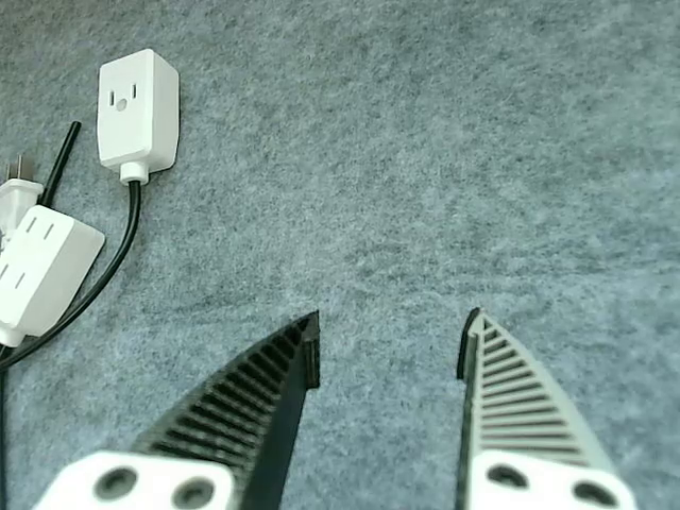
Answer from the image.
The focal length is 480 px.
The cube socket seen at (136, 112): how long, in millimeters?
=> 56 mm.
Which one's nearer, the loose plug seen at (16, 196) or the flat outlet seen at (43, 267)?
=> The flat outlet.
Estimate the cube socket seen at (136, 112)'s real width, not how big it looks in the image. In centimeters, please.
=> 3.3 cm.
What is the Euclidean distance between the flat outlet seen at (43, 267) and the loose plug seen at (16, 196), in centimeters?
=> 5.1 cm.
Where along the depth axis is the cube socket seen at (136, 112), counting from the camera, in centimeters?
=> 19.7 cm.
